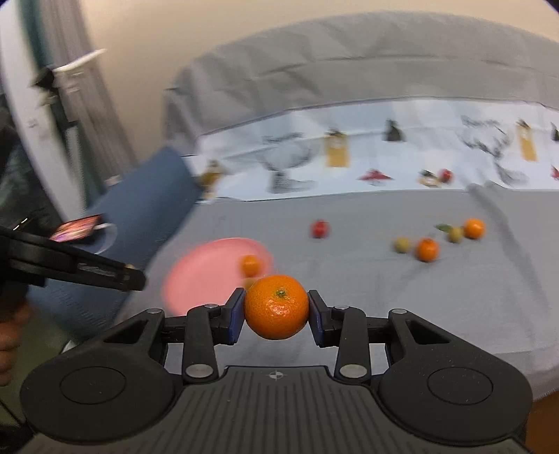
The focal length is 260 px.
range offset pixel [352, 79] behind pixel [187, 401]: 56 cm.
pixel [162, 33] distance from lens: 72 cm.
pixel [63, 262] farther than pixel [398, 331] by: 3 cm.
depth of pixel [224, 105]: 70 cm.
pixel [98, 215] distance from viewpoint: 43 cm.
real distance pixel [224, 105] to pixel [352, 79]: 38 cm.
